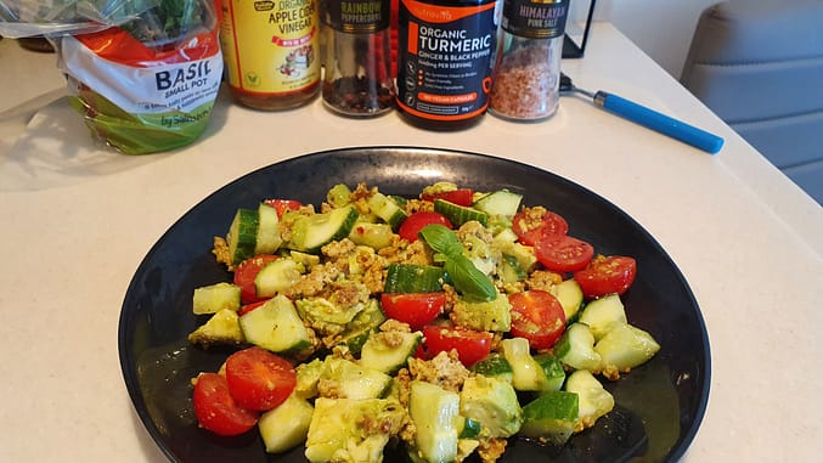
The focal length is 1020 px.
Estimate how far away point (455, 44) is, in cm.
58.8
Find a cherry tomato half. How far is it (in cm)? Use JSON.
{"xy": [259, 378], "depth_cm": 41.8}
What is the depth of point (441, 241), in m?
0.473
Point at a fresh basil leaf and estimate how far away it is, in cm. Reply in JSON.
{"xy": [469, 278], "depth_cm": 45.5}
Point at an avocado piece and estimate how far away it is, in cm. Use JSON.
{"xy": [491, 406], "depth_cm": 41.1}
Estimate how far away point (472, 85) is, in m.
0.613
